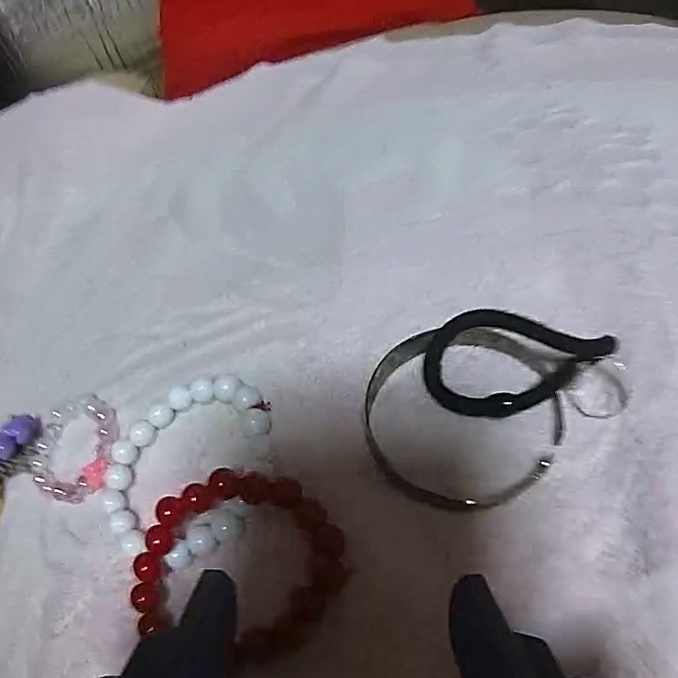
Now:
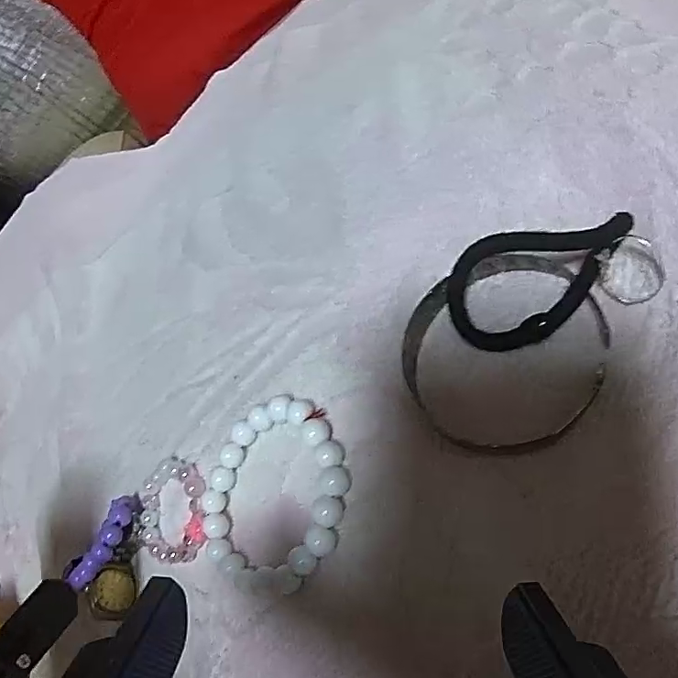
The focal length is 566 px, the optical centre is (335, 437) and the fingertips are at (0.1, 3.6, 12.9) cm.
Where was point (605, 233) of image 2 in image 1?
[590, 347]
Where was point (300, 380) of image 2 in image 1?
[252, 369]
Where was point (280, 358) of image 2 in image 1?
[238, 343]
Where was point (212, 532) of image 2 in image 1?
[111, 482]
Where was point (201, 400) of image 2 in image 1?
[139, 353]
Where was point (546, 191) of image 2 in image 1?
[545, 293]
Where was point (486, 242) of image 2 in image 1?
[483, 313]
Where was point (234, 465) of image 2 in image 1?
[158, 425]
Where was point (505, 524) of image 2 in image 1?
[418, 566]
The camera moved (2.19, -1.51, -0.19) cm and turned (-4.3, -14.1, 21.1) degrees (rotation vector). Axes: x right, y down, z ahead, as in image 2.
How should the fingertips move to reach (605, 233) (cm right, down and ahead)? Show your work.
Same point in image 1: (590, 347)
Lens distortion: too large to triangulate
Depth ≈ 13.6 cm
Right of the camera ≈ 7.4 cm
Down from the camera ≈ -5.6 cm
Offset = (right, down, depth) − fingertips = (7.4, -5.6, 13.6) − (0.1, 3.6, 12.9) = (7.3, -9.2, 0.7) cm
Would closing now pinch that exact spot? no
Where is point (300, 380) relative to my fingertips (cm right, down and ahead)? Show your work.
Same point in image 1: (252, 369)
Lens distortion: small
Without the rotation = (252, 369) rotated by (4.3, 14.1, -21.1) degrees = (362, 336)
Parallax in x = 362 − 300 = 62 px
Pixels from centre = 362 − 335 = 27 px
Depth = (focal length × move right − pixels from centre × move ahead) / parallax = (566 × 2.19 − 27 × (-0.19)) / 62 = (1239.54 − (-5.13)) / 62 = 1244.67 / 62 = 20.1 cm
Right of the camera = (x − centre x) × depth / focal length = (300 − 335) × 20.1 / 566 = -1.2 cm
Down from the camera = (y − centre y) × depth / focal length = (380 − 437) × 20.1 / 566 = -2.0 cm
Offset = (right, down, depth) − fingertips = (-1.2, -2.0, 20.1) − (0.1, 3.6, 12.9) = (-1.3, -5.6, 7.2) cm
Would closing now pinch that exact spot? no
